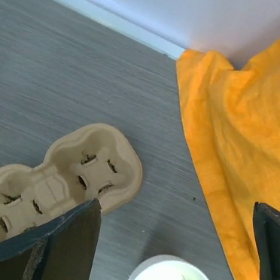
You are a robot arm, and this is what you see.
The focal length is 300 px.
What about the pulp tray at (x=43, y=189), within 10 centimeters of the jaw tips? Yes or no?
No.
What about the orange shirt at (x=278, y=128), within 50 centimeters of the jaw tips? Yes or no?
Yes.
